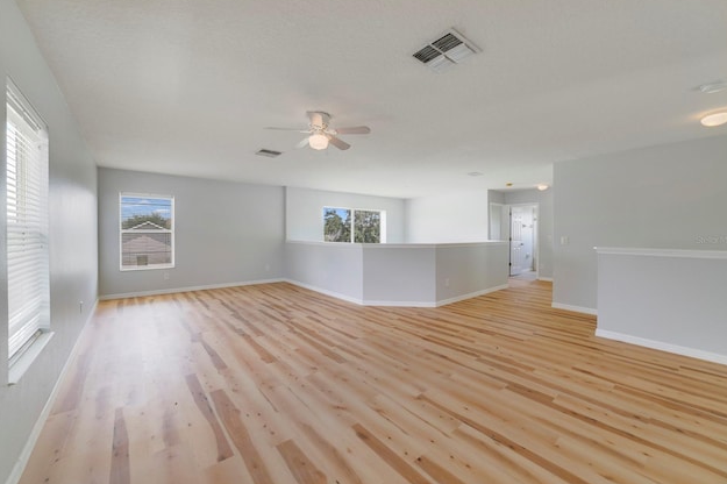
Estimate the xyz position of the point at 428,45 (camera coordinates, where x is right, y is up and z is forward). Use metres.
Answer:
(0.43, 1.29, 1.94)

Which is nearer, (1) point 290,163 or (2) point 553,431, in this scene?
(2) point 553,431

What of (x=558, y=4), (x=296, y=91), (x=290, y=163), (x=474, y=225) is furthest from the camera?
(x=474, y=225)

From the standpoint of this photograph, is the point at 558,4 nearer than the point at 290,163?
Yes

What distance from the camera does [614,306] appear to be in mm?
3484

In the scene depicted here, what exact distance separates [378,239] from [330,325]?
610cm

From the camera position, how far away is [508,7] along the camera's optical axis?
5.26 ft

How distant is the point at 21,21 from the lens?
5.47 ft

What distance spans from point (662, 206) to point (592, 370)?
293cm

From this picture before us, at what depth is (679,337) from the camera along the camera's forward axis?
3.08m

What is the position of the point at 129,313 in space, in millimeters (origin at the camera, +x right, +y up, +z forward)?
(-3622, -1106, 4638)

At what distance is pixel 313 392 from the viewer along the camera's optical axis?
2.36m

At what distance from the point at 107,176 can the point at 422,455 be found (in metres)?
6.85

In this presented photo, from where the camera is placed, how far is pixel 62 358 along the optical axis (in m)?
2.58

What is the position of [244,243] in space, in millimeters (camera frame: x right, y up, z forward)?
(-2853, -38, 7171)

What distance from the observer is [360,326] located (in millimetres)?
4004

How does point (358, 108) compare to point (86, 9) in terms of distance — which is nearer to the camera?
point (86, 9)

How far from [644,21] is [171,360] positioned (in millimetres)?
4483

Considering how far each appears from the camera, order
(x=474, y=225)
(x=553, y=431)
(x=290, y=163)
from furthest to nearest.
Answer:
(x=474, y=225)
(x=290, y=163)
(x=553, y=431)

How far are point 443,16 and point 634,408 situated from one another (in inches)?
115

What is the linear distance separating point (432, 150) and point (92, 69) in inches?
148

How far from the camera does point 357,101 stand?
108 inches

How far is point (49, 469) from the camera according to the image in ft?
5.25
